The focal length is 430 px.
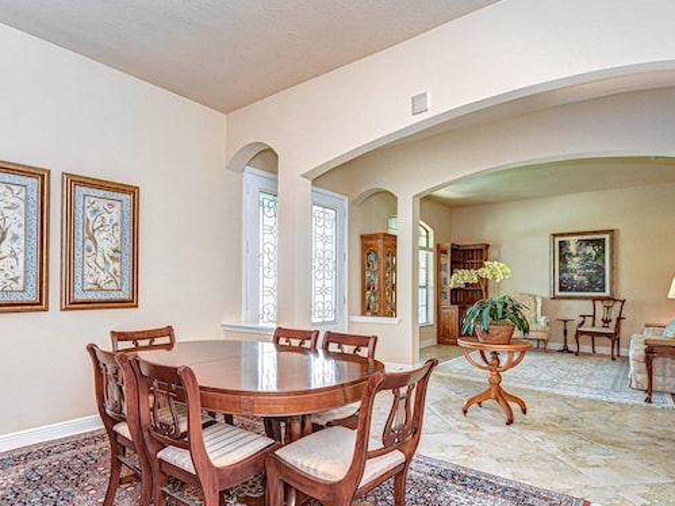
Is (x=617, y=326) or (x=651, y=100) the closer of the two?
(x=651, y=100)

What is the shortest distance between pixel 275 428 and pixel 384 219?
5.09m

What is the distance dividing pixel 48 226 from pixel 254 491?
2420 millimetres

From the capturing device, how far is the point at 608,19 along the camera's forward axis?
97.9 inches

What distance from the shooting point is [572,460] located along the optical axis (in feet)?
9.70

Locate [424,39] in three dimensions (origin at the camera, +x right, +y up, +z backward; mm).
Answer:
(624, 1546, -3200)

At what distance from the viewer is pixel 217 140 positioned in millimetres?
4531

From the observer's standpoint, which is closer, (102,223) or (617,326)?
(102,223)

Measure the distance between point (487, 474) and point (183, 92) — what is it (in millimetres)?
4019

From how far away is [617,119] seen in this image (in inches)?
171

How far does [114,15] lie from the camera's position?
2.89 m

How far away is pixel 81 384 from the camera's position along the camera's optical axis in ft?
10.9

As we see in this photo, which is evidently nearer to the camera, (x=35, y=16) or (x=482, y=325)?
(x=35, y=16)

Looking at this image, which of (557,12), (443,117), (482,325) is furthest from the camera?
(482,325)

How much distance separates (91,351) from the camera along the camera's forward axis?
208 centimetres

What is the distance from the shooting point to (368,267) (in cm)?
652

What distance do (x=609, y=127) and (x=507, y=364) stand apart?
2.54m

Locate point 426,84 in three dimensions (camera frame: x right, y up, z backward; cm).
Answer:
(64, 122, -319)

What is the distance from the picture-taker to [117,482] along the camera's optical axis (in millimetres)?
2148

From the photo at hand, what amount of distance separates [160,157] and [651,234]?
306 inches

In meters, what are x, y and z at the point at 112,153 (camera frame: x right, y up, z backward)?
(-1.91, 0.84, -3.61)

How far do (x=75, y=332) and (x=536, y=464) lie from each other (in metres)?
3.50

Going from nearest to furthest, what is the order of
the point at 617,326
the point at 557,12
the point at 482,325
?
1. the point at 557,12
2. the point at 482,325
3. the point at 617,326
